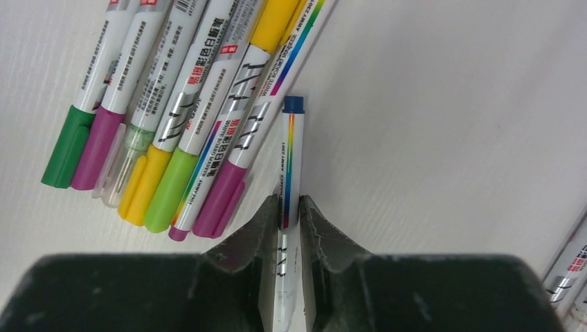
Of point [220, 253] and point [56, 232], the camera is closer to point [220, 253].
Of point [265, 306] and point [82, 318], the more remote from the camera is point [265, 306].
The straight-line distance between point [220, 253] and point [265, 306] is 2.0 cm.
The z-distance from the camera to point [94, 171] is 13.6 cm.
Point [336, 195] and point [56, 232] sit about 14.5 cm from each other.
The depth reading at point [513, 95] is 14.4 cm.
